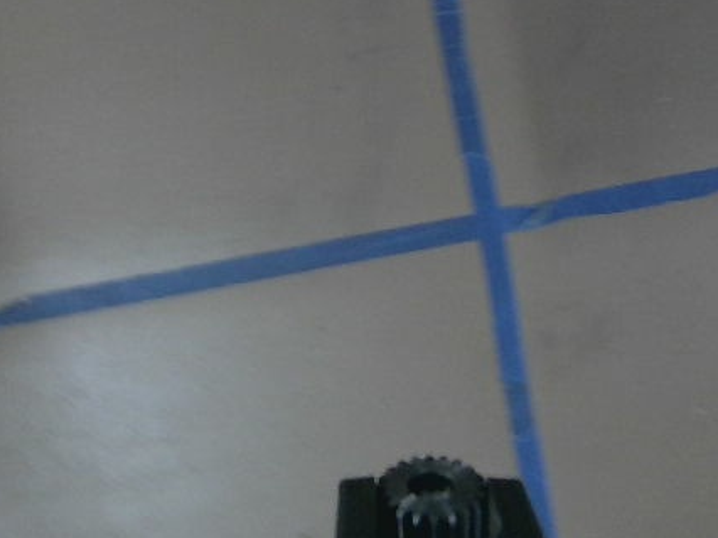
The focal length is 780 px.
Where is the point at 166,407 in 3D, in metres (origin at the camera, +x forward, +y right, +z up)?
(0.308, -0.075, -0.054)

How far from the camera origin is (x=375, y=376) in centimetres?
30.6

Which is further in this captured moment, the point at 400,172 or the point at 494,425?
the point at 494,425

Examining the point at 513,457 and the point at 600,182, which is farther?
the point at 513,457

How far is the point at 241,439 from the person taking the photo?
0.31 meters

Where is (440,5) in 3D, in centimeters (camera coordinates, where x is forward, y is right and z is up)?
(27.7, 2.9, 9.4)

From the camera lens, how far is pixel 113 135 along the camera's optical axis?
286mm

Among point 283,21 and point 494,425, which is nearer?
point 283,21

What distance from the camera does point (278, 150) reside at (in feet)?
0.94

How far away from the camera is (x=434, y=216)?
0.29 m

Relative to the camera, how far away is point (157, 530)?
319 mm

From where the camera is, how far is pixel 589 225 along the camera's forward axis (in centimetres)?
29.4

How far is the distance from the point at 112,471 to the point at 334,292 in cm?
11.4

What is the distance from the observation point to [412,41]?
279mm

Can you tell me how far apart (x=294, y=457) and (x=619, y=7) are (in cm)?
20.9

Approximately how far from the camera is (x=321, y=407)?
308mm

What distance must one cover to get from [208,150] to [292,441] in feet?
0.39

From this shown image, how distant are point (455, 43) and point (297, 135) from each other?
0.218 feet

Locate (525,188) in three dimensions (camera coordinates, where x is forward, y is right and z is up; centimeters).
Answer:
(29.1, 6.2, 3.0)

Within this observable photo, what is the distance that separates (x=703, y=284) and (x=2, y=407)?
27.5 cm

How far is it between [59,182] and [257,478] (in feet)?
0.45
